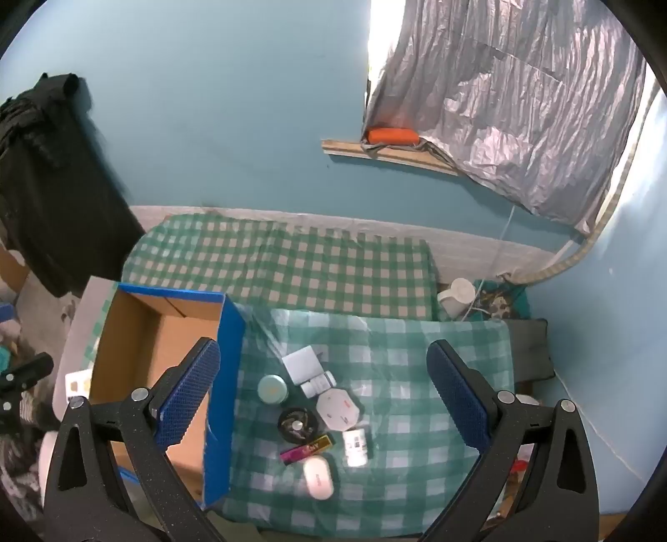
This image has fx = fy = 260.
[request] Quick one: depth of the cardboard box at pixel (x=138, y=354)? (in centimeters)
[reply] 37.8 centimeters
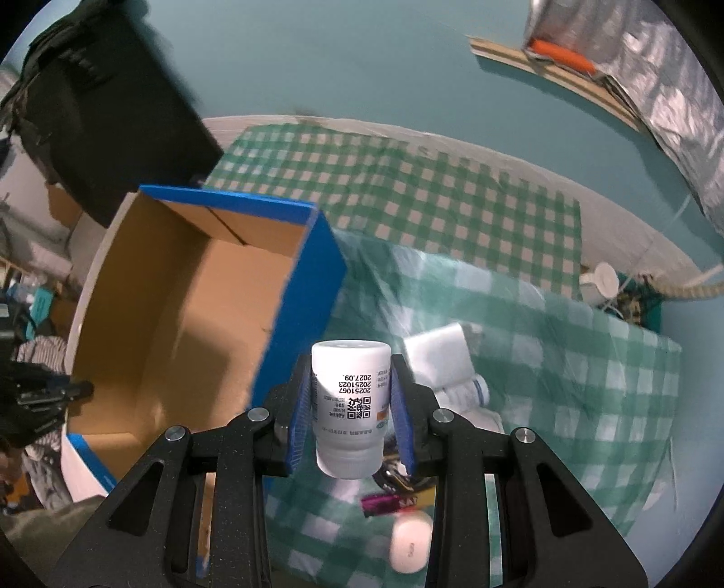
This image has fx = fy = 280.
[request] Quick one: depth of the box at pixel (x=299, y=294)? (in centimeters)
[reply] 17.6 centimeters
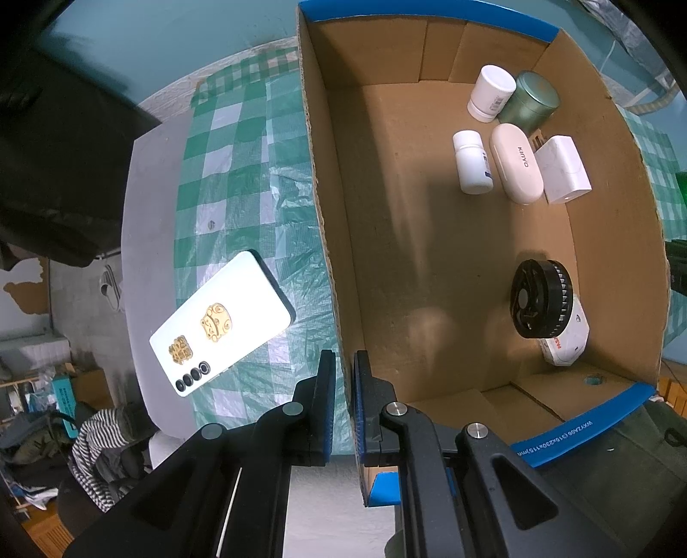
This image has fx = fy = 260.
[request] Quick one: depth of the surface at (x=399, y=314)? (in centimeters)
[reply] 19.8 centimeters
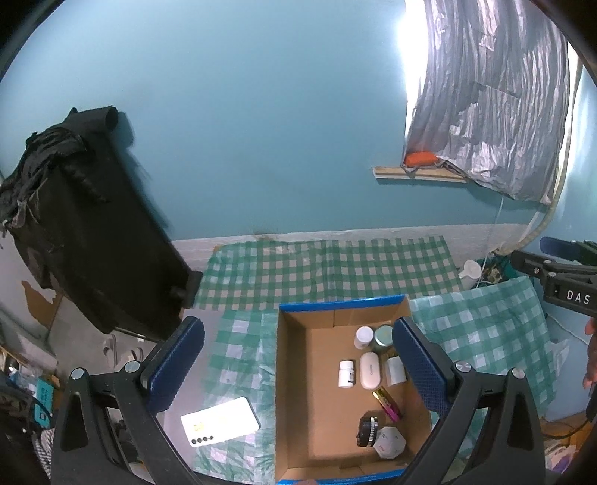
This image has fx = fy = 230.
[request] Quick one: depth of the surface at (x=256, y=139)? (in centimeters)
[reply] 69.1 centimeters
